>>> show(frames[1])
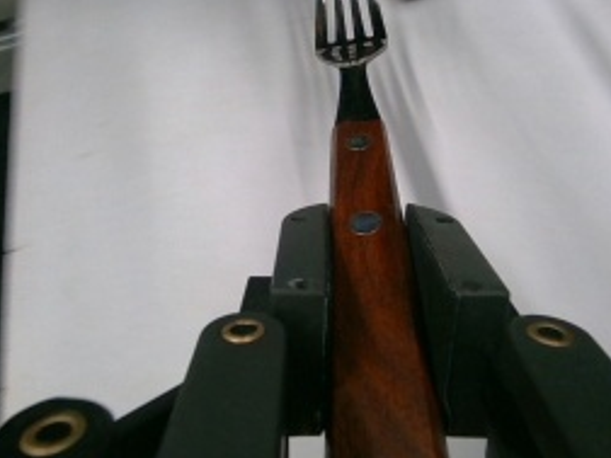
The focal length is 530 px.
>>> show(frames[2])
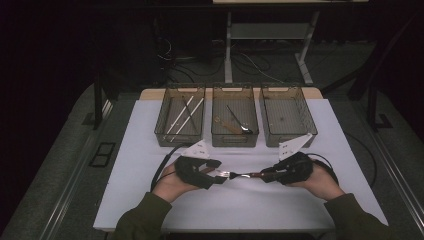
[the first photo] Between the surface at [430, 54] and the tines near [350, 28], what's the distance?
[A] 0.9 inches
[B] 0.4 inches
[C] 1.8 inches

C

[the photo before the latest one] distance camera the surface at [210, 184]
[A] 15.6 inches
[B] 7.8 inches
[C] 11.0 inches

B

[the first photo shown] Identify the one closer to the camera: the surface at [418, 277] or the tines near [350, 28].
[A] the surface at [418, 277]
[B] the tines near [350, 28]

A

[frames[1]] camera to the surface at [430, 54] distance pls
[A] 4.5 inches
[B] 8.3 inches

B

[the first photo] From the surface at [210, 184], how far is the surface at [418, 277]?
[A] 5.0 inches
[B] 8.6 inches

A

